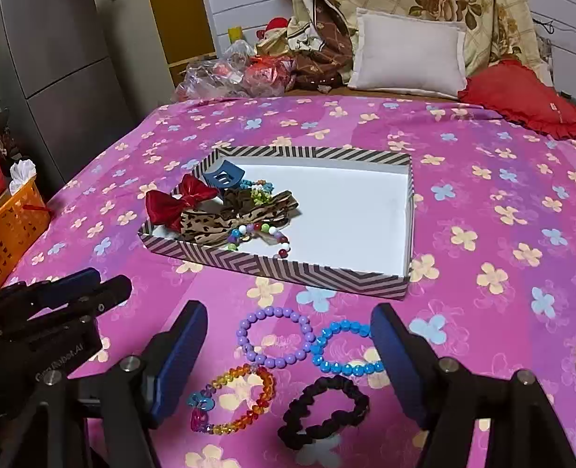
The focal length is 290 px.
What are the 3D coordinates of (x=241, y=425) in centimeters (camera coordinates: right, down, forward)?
(-3.7, 15.4, 19.3)

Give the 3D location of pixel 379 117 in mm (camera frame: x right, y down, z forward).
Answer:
(200, -253, 567)

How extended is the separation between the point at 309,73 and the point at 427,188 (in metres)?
0.705

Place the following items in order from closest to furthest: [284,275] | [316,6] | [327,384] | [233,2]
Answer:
[327,384] → [284,275] → [316,6] → [233,2]

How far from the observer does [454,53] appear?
2.390 feet

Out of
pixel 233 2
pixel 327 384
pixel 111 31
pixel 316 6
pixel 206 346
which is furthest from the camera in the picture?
pixel 111 31

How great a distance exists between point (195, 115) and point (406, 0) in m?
0.880

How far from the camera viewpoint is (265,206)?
1.138ft

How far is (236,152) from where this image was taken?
1.591ft

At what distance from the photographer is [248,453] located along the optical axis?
176 millimetres

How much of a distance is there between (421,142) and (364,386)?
1.461ft

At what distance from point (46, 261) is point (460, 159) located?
0.777 m

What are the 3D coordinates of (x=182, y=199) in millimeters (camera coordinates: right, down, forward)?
(-137, -45, 356)

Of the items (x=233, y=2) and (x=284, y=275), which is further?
(x=233, y=2)

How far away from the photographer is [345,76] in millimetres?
885

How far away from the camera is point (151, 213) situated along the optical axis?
321mm

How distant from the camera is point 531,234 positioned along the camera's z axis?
0.276m

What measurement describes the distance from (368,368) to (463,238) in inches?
7.79

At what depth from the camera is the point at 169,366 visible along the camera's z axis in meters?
0.077

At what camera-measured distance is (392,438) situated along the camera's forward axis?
16.8cm

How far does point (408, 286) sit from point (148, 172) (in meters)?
0.557

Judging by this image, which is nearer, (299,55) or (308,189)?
(308,189)

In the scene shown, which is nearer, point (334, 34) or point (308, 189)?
point (308, 189)
